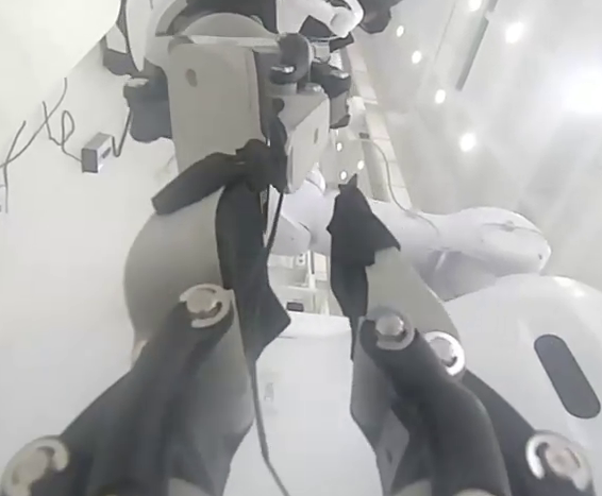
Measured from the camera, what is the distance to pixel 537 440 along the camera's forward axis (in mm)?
75

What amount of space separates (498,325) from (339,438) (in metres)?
0.167

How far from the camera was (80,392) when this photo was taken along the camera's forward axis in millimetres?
376

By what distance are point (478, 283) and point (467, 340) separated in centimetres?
16.0

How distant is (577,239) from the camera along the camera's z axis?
4.503 meters

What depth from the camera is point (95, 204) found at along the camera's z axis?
2310mm

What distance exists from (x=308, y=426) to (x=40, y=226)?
5.998ft

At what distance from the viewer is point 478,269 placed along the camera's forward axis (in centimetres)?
54.5

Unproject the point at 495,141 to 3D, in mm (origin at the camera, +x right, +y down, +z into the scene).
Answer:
(2282, -1282, 5384)

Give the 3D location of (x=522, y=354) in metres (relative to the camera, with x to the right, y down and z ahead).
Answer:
(0.177, 0.081, 0.380)

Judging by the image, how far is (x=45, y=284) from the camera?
76.09 inches

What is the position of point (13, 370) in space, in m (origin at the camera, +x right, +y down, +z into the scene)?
(-0.228, 0.093, 0.394)

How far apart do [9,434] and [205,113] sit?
30.3cm

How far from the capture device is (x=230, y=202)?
5.05 inches

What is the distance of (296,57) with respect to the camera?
174mm

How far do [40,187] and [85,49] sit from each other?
4.850 ft

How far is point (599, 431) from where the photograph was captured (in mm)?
325
